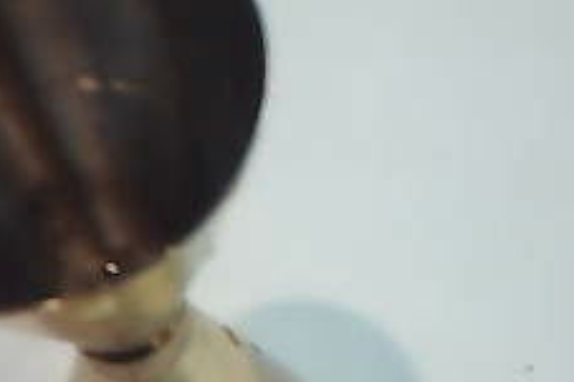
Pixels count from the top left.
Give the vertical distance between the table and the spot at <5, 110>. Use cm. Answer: 10.8 cm
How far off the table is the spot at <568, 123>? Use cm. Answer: 0.0 cm
